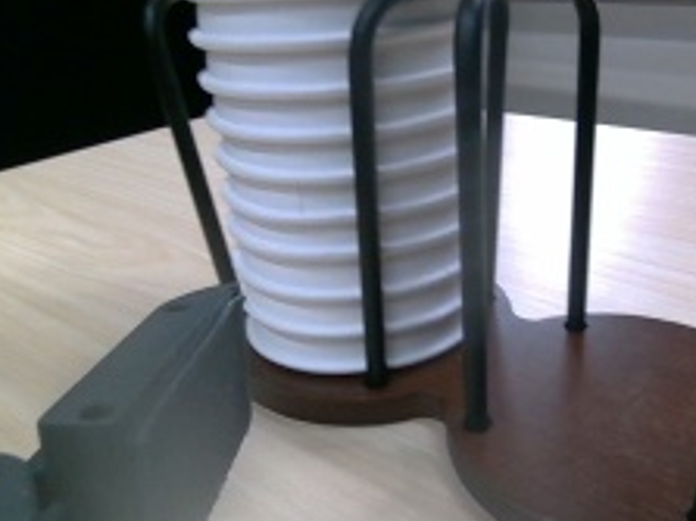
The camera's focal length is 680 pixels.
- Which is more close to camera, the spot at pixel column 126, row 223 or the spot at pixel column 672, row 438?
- The spot at pixel column 672, row 438 is closer.
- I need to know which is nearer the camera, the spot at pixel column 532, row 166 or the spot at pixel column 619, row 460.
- The spot at pixel column 619, row 460 is nearer the lens.
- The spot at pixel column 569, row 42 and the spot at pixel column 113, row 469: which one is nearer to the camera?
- The spot at pixel column 113, row 469 is closer to the camera.
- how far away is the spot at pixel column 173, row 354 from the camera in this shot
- I'd estimate 3.2 inches.
